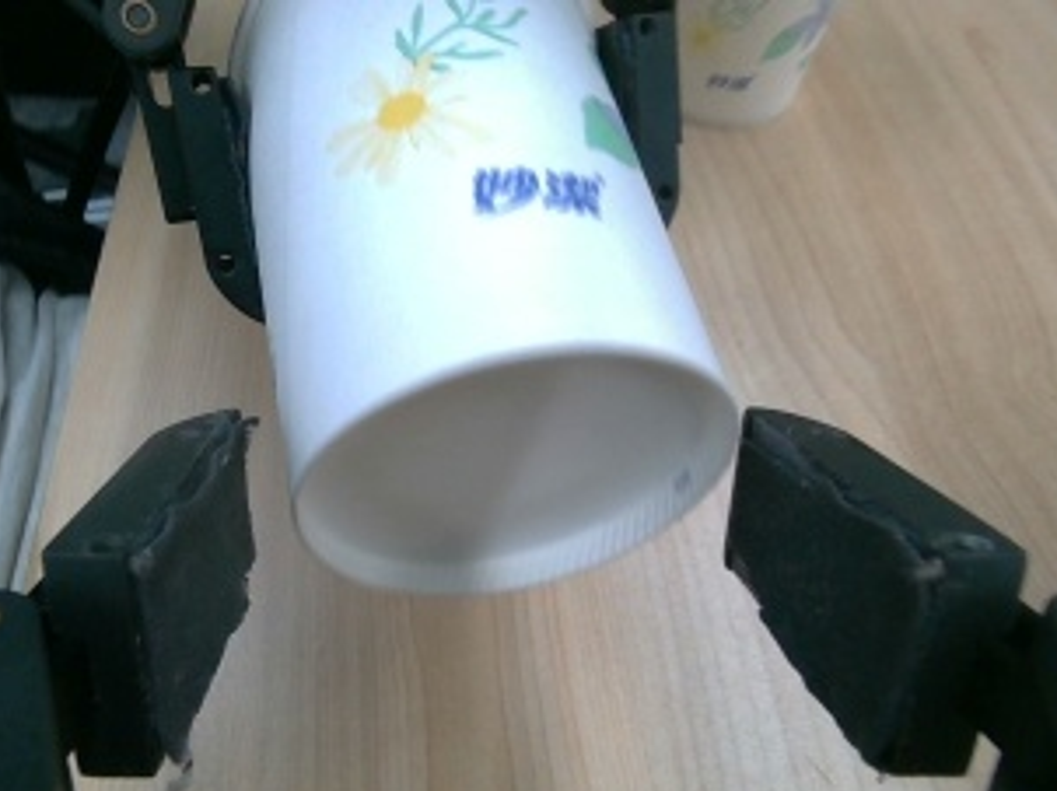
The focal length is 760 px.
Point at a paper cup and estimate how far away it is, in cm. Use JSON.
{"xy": [509, 418], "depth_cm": 8.7}
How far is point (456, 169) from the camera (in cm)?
9.7
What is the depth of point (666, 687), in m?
0.185
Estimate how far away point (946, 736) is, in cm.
7.1
